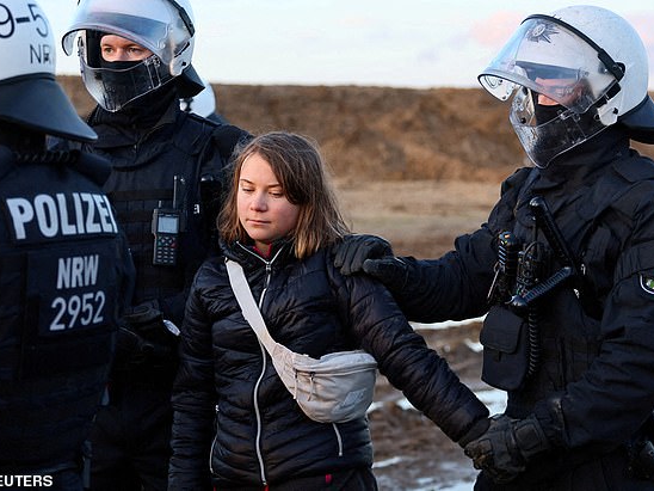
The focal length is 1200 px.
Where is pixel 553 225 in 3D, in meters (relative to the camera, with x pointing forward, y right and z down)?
(3.68, 0.69, -0.06)

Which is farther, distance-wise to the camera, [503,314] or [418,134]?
[418,134]

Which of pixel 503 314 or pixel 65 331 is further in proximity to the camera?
pixel 503 314

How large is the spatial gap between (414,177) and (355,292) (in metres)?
33.7

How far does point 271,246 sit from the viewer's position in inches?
149

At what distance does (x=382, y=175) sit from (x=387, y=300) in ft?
110

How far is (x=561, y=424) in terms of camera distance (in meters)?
3.46

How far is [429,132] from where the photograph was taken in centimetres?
4090

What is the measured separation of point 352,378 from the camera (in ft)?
11.9

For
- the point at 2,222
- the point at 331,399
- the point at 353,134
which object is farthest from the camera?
the point at 353,134

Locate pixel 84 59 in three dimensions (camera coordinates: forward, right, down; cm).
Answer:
(465, -93, -72)

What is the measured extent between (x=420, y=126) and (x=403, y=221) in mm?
17408

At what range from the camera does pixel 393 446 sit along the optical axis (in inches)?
311

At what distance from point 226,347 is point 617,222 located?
1250 millimetres

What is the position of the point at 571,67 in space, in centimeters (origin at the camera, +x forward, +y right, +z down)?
(381, 77, -56)

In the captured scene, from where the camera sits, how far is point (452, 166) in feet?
124

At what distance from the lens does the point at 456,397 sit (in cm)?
362

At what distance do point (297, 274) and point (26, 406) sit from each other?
1.03 metres

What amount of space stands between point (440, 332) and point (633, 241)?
8137 millimetres

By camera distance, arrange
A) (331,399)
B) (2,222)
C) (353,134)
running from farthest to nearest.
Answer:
1. (353,134)
2. (331,399)
3. (2,222)

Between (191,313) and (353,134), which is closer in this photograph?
(191,313)

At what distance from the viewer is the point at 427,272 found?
13.3 feet

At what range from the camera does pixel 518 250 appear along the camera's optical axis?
376cm
